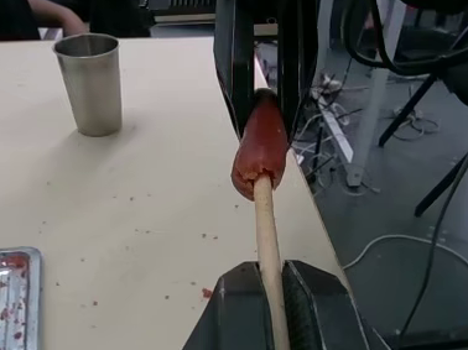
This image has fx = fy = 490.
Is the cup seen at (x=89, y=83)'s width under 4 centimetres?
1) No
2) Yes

1

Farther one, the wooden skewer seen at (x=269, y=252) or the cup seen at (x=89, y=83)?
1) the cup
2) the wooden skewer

1

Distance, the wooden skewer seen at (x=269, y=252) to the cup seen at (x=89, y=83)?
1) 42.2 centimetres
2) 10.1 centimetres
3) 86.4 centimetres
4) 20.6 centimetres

1

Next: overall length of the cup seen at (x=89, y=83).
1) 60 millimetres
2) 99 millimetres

2

